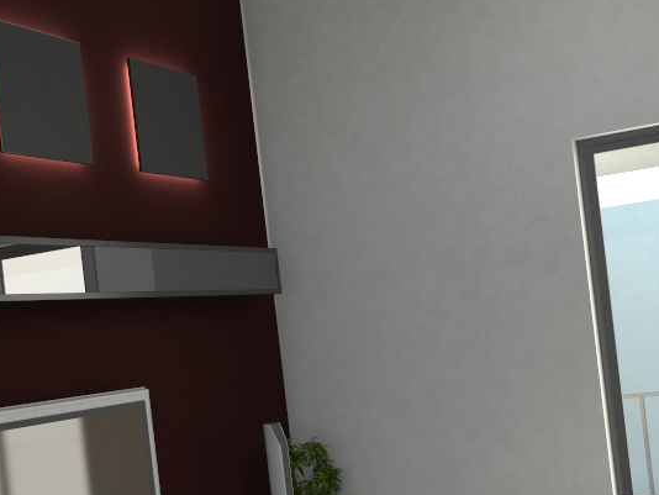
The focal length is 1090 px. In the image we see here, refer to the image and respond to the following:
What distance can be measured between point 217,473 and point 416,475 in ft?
4.39

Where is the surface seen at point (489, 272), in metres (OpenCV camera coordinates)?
(1.03, 0.16, 7.01)

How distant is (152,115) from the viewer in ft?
22.0

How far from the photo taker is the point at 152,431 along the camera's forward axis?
19.8ft

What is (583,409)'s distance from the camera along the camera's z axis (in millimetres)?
6689

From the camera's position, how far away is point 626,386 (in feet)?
21.9

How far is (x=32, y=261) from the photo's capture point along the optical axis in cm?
528

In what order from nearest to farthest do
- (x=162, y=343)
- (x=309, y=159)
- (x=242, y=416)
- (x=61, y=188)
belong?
(x=61, y=188)
(x=162, y=343)
(x=242, y=416)
(x=309, y=159)

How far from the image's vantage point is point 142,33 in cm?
685

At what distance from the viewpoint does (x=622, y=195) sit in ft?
22.0

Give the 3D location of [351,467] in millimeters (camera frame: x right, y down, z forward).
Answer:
(147, 1509, 7437)

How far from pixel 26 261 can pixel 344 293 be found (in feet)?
8.95

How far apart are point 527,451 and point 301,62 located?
306cm

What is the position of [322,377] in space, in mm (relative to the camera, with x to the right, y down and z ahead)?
(-47, 899, 7560)

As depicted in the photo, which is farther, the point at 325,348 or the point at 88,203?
the point at 325,348

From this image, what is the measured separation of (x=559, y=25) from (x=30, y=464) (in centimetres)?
406

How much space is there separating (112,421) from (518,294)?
105 inches

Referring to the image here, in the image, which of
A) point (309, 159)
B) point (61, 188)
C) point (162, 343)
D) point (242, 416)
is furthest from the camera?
point (309, 159)

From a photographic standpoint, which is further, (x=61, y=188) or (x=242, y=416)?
(x=242, y=416)

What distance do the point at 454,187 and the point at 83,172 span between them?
2.38 meters

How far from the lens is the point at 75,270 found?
18.2ft

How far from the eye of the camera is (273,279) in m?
7.19
